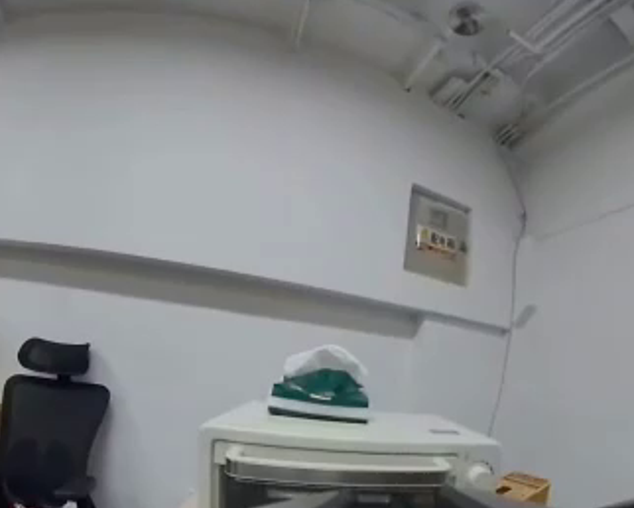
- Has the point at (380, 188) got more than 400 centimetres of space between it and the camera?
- nope
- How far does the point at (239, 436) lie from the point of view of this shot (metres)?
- It's roughly 0.321 metres from the lens.
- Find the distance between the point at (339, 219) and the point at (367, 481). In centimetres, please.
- About 134.7 centimetres, straight-line.
